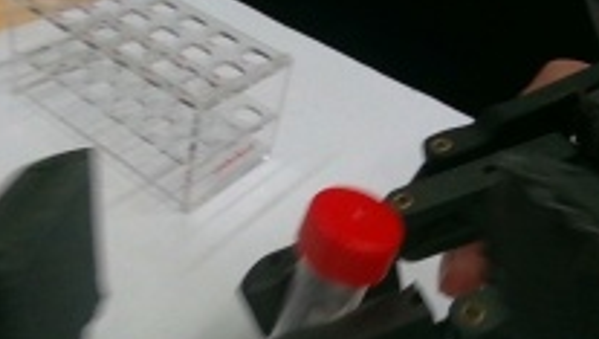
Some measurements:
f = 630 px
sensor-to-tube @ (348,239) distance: 5 inches
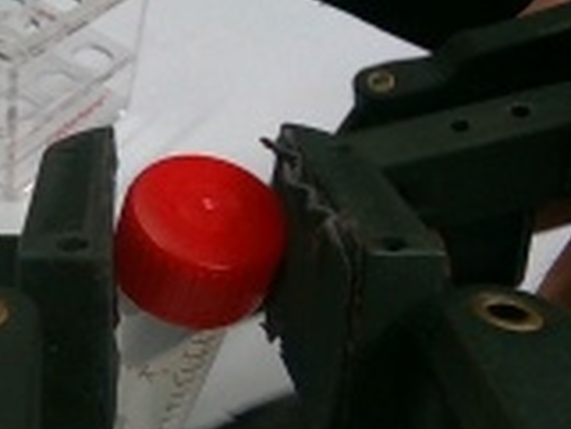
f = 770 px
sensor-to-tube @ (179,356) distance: 4 inches
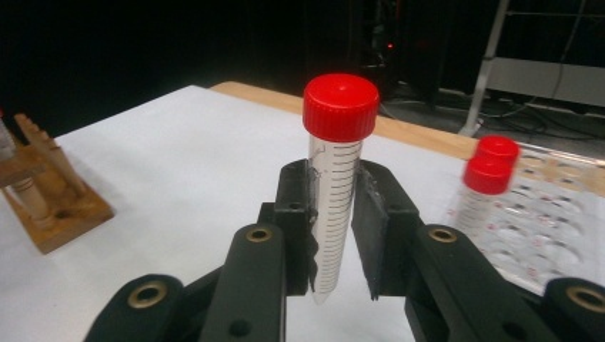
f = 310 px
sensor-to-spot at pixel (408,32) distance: 74 inches
